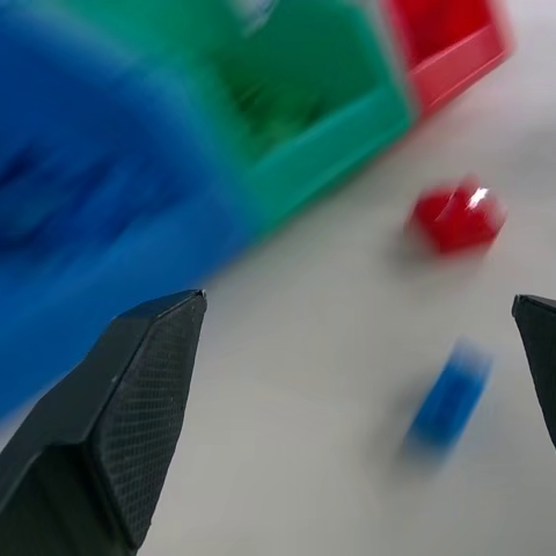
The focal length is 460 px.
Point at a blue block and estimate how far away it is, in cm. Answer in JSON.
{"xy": [448, 405], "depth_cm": 15.7}
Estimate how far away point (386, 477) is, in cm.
16.3
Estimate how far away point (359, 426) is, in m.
0.175
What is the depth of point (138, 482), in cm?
6.7
